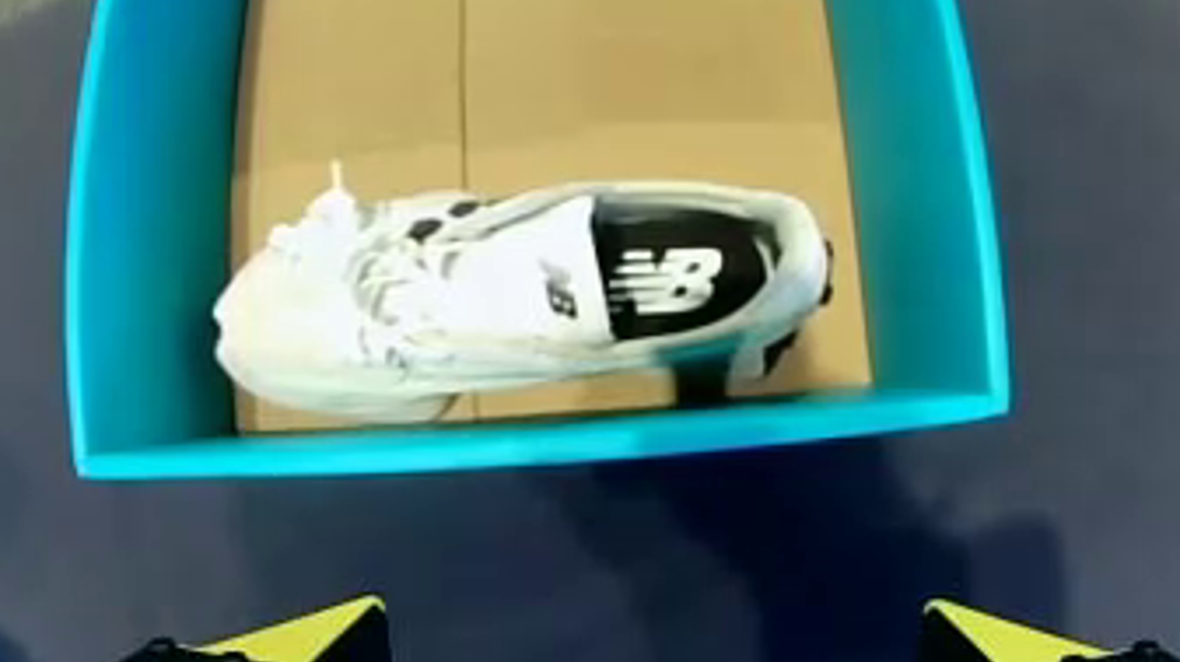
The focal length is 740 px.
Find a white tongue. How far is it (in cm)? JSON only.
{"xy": [526, 281], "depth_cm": 27.2}
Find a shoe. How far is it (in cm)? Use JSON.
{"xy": [386, 309], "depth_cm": 28.6}
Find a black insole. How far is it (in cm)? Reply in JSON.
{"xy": [684, 271], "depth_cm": 33.4}
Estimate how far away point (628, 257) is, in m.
0.338
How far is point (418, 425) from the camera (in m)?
0.350
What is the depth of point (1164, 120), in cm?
41.2
